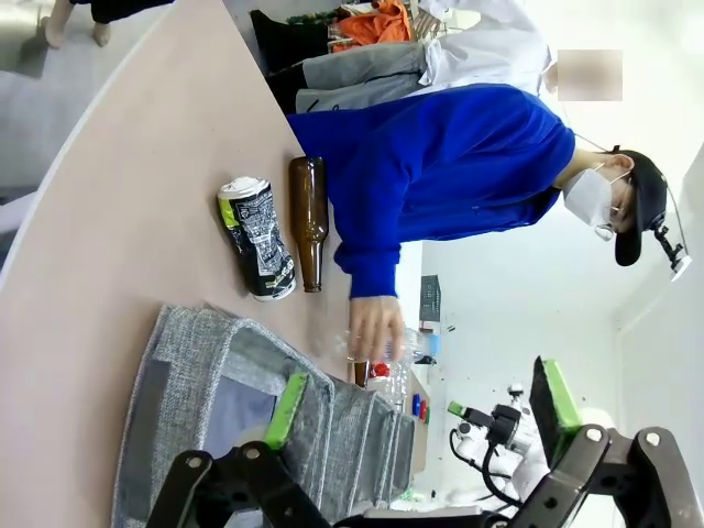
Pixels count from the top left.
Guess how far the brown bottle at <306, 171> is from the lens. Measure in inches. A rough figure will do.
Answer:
21 in
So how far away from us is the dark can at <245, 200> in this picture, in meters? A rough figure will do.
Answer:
0.38 m
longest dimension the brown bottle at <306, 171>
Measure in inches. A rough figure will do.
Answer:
8 in
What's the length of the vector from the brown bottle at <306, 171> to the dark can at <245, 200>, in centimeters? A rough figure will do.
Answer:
18 cm
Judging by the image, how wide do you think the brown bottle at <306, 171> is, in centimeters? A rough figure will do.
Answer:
5 cm
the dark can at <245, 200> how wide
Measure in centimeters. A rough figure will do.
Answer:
5 cm
